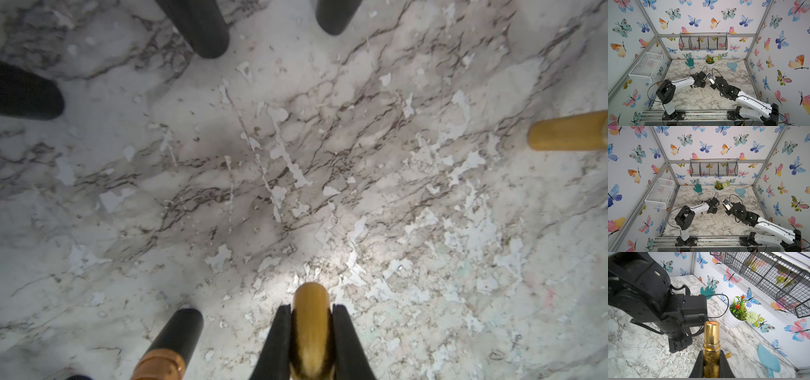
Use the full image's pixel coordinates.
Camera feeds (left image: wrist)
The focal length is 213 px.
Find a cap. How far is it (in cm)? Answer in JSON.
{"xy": [310, 332], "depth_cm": 7.6}
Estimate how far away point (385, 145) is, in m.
0.123
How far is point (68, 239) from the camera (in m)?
0.109
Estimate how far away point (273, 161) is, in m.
0.116
